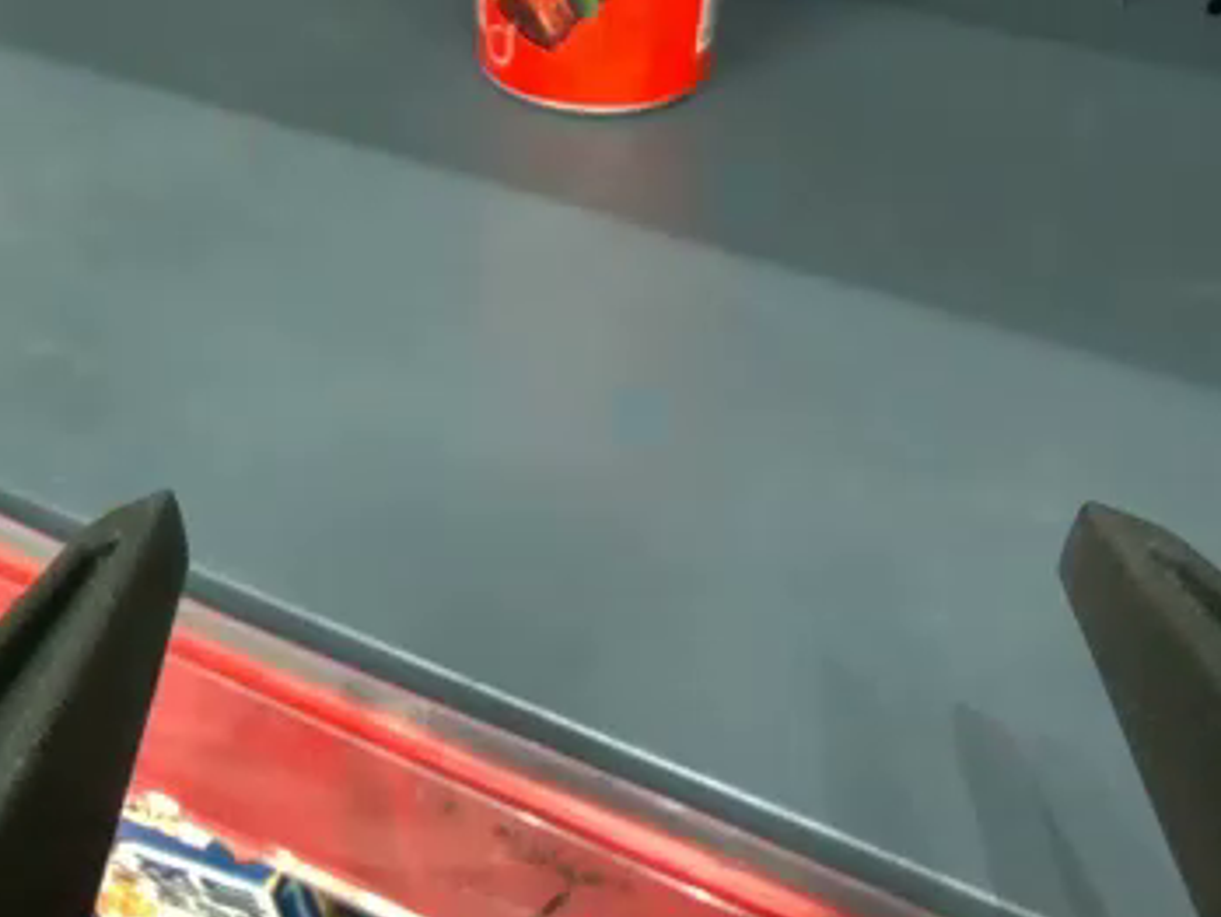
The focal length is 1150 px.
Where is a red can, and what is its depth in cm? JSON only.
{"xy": [593, 5], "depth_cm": 28.4}
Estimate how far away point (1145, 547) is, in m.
0.112
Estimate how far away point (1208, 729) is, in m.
0.096
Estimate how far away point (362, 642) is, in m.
0.187
